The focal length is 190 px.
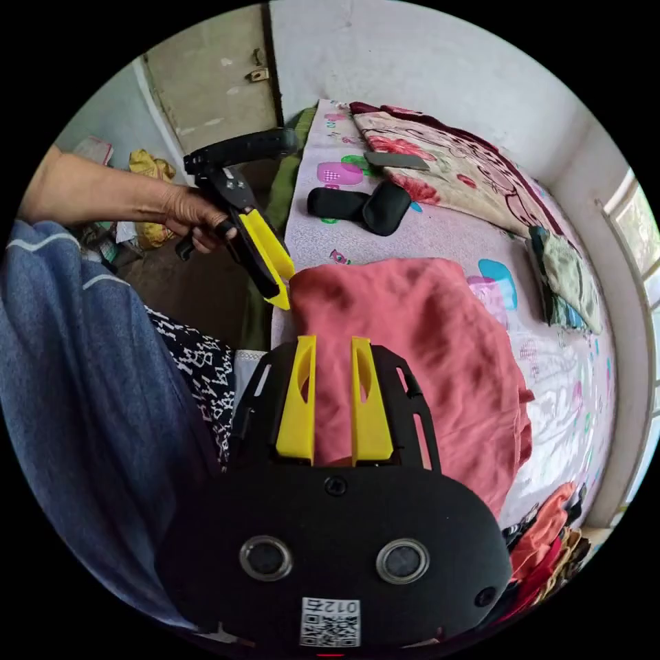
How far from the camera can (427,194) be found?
44.0 cm

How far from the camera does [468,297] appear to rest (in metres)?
0.32

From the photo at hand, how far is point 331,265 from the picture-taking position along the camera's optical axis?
317 millimetres

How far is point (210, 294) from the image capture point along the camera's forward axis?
1.27 m

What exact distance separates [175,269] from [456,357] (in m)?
2.01

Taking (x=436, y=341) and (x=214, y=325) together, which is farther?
(x=214, y=325)

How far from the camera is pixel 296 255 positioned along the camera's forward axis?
408 millimetres

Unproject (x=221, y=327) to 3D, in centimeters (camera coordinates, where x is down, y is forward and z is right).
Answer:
(-5.5, 122.4, -76.7)

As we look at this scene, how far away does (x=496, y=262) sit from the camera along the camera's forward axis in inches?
17.22

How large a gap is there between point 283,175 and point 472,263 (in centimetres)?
63.3

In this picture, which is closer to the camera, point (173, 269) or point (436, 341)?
point (436, 341)

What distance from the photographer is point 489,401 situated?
29.7 cm

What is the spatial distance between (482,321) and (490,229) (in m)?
0.47

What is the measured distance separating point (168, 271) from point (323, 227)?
1.74 meters

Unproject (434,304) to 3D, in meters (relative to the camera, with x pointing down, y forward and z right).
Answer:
(-0.057, 0.323, 0.191)

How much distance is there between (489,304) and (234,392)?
62.1 centimetres

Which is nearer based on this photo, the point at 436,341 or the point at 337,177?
the point at 436,341

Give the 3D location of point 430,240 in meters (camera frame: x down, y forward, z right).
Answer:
(-0.252, 0.438, 0.264)

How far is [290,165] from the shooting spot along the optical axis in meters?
0.51

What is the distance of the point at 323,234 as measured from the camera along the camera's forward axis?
420mm

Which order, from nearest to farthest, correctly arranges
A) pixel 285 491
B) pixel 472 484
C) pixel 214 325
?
pixel 285 491
pixel 472 484
pixel 214 325

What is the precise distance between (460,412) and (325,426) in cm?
25.1

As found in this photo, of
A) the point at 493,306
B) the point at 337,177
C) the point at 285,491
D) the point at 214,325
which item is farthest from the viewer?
the point at 214,325
